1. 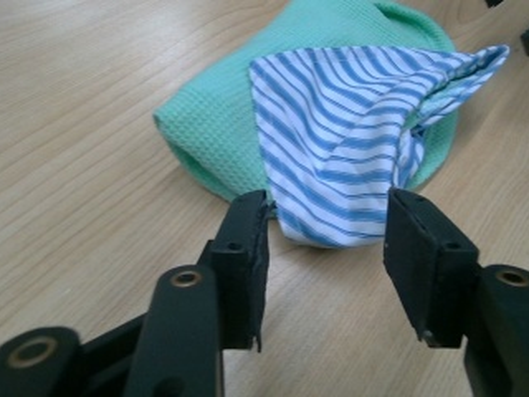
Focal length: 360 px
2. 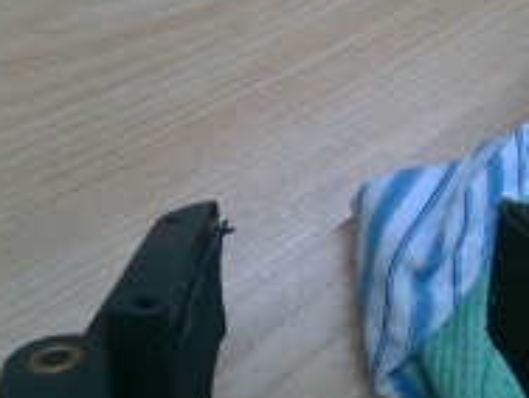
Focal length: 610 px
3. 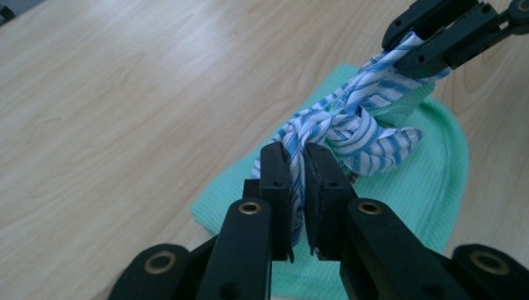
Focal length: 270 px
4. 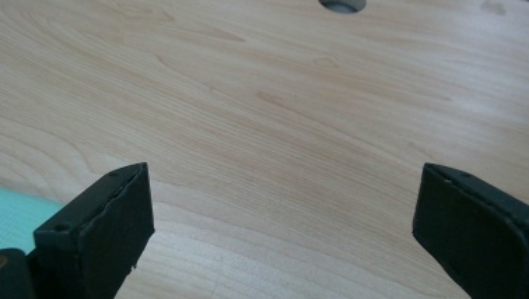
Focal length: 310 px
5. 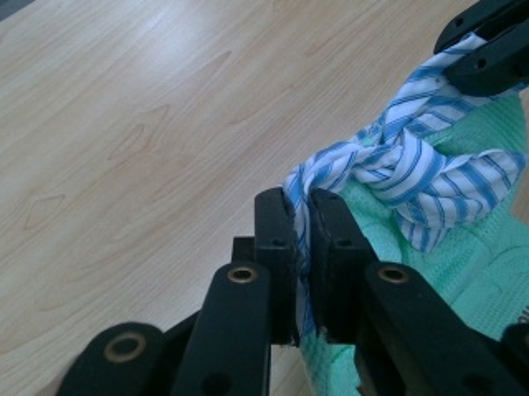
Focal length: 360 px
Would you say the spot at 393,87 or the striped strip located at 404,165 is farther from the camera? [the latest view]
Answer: The spot at 393,87.
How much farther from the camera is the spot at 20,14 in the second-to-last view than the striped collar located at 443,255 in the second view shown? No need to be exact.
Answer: 143 millimetres.
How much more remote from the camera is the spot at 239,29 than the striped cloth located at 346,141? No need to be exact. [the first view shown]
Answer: 77 millimetres.
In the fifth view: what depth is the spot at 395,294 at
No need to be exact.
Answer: 63 millimetres.
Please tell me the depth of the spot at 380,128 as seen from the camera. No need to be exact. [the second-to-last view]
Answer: 223 millimetres.
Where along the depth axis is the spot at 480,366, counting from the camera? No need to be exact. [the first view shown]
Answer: 64 millimetres.
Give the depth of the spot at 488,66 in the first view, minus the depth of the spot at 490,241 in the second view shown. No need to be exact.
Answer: 35 millimetres.
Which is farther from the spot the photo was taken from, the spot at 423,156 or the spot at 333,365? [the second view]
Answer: The spot at 423,156.
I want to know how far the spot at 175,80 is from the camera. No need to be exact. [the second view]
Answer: 164 millimetres.
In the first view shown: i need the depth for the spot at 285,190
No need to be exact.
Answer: 138 millimetres.
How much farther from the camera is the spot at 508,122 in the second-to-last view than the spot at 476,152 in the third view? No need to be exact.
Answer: 41 millimetres.
